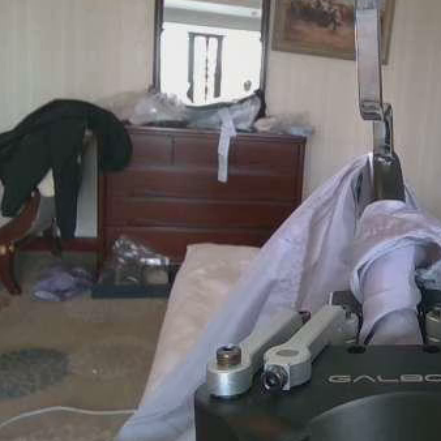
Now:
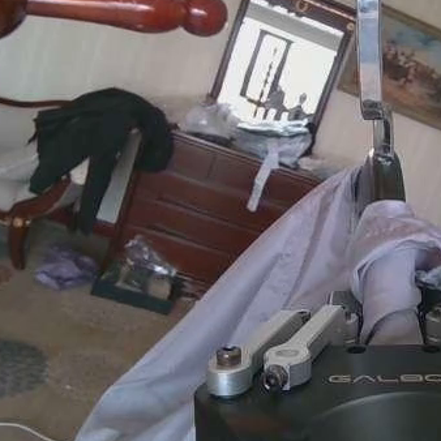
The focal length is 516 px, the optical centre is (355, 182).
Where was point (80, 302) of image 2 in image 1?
[84, 306]
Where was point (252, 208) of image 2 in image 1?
[223, 179]
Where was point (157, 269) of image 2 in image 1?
[149, 262]
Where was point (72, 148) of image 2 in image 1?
[32, 164]
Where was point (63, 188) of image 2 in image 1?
[36, 204]
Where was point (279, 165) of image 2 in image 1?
[237, 131]
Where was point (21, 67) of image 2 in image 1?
out of view
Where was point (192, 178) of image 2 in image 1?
[157, 166]
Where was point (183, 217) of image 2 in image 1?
[160, 205]
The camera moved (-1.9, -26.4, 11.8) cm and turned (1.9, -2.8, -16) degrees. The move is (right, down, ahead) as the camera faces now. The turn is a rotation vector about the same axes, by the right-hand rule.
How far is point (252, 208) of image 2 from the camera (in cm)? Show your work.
In image 1: (223, 179)
Lens distortion: small
With the camera's turn undone = (223, 179) rotated by (-1.9, 2.8, 16) degrees = (253, 163)
Disparity in y = 163 - 208 = -45 px
Pixels from centre = 163 - 182 = -19 px
Depth = (focal length × move down - pixels from centre × move ahead) / disparity = (516 × (-26.4) - (-19) × 11.8) / (-45) = (-13622.4 - (-224.2)) / (-45) = -13398.2 / (-45) = 297.7 cm
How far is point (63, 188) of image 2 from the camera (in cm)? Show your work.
In image 1: (36, 204)
Lens distortion: small
With the camera's turn undone = (36, 204) rotated by (-1.9, 2.8, 16) degrees = (74, 137)
Disparity in y = 137 - 188 = -51 px
Pixels from centre = 137 - 182 = -45 px
Depth = (focal length × move down - pixels from centre × move ahead) / disparity = (516 × (-26.4) - (-45) × 11.8) / (-51) = (-13622.4 - (-531)) / (-51) = -13091.4 / (-51) = 256.7 cm
